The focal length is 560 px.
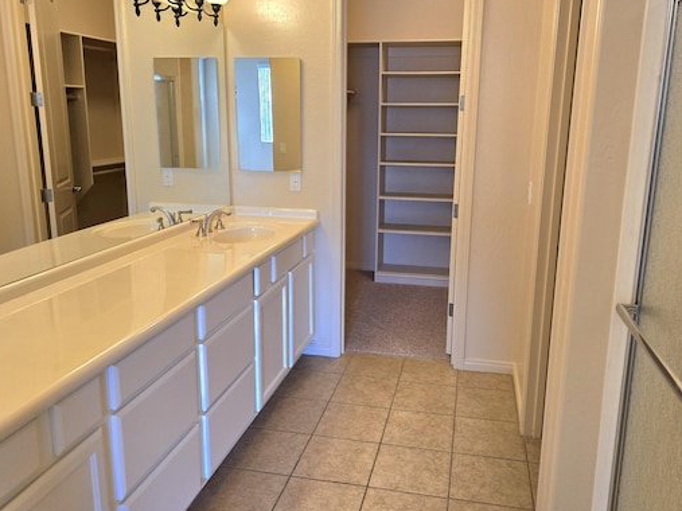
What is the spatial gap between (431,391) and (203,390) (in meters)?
1.48

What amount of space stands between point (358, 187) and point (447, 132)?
936mm

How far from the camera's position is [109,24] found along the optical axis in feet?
7.45

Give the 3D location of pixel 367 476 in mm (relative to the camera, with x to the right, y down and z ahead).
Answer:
(112, 910, 2319)

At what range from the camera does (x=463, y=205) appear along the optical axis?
3100 millimetres

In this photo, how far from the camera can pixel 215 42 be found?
311 centimetres

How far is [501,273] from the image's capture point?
3161 mm

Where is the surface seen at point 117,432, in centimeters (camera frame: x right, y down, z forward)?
(-58, 46, 148)

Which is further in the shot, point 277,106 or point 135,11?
point 277,106

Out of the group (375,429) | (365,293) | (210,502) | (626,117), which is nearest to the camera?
(626,117)

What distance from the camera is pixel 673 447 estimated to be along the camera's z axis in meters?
1.24

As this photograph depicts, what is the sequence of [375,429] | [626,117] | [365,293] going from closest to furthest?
1. [626,117]
2. [375,429]
3. [365,293]

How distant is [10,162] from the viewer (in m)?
1.79

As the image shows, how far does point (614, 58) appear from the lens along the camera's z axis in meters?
1.40

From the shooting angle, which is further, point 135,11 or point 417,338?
point 417,338

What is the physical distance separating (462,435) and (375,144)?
2.97 meters

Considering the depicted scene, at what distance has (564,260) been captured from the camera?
165 cm

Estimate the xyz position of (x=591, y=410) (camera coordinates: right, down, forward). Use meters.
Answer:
(0.73, 0.45, 1.63)

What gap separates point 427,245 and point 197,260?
311cm

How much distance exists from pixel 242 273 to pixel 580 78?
4.50 ft

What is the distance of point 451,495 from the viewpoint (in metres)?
2.21

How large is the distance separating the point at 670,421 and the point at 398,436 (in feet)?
4.95

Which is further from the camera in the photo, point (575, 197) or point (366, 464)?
point (366, 464)
